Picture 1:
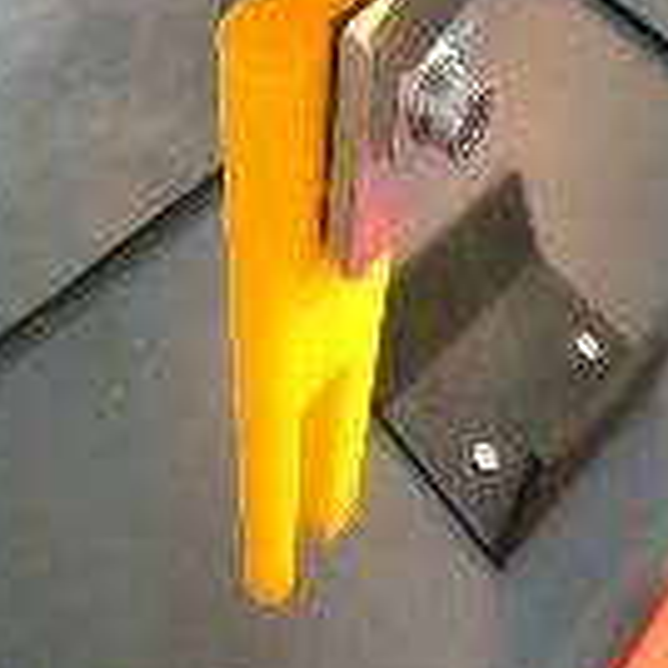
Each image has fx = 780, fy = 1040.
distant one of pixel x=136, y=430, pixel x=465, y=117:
pixel x=136, y=430
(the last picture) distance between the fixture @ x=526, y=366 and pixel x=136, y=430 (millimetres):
195
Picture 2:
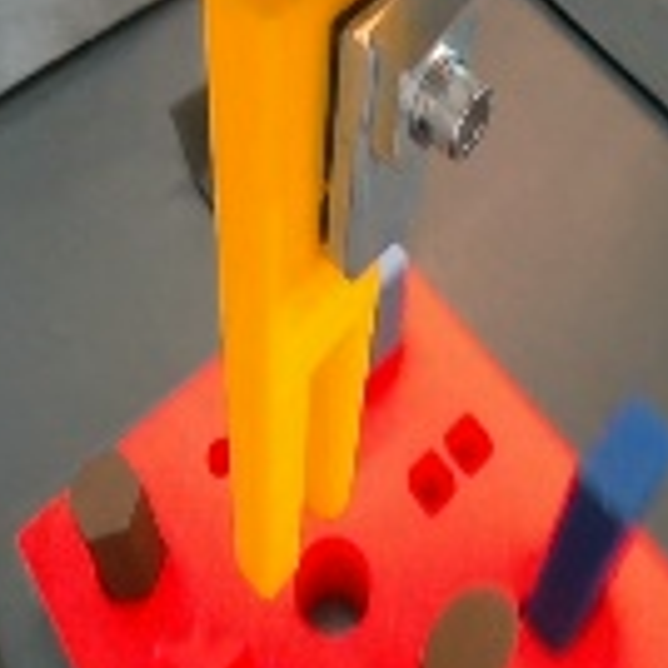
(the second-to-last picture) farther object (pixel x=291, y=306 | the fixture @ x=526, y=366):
fixture @ x=526, y=366
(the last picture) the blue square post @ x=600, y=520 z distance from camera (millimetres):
270
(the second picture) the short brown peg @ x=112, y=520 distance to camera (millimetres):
315
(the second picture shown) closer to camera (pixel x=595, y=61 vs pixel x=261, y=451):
pixel x=261, y=451
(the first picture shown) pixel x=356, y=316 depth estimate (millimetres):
183
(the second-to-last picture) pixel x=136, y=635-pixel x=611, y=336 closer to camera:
pixel x=136, y=635
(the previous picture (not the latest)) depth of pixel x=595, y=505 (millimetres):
375
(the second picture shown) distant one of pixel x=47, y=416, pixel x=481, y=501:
pixel x=47, y=416
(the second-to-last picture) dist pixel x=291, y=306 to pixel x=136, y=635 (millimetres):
216
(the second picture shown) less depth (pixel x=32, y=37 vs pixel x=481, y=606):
pixel x=481, y=606
